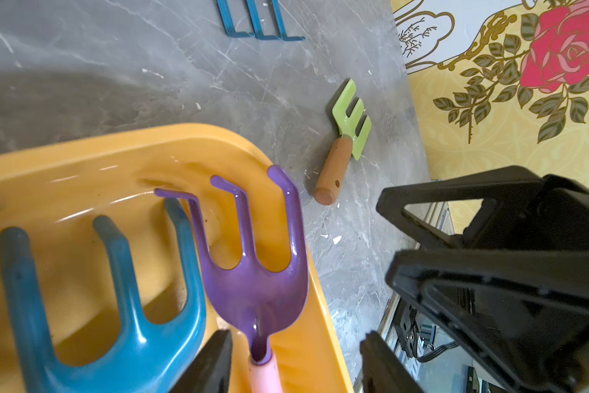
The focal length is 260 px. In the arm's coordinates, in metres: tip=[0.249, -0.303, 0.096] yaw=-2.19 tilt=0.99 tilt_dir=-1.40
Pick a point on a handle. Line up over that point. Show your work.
Handle: pixel (329, 182)
Spot straight below the gripper: (198, 312)
Error right in the image ≈ 0.122 m
Error up in the image ≈ 0.088 m
Image right, in the arm's axes = (cos(yaw), sin(yaw)) = (cos(-2.19), sin(-2.19)) = (-0.580, -0.814)
Image up, in the arm's axes = (-sin(yaw), cos(yaw)) = (0.814, -0.580)
Move = error right × image right + error up × image up = 0.122 × (-0.580, -0.814) + 0.088 × (0.814, -0.580) = (0.001, -0.150) m
New position = tip + move = (0.249, -0.303) + (0.001, -0.150) = (0.250, -0.453) m
Distance to move = √(0.001² + (-0.150)²) = 0.150 m
Already lined up (within 0.02 m)? 0.150 ≥ 0.02, so no
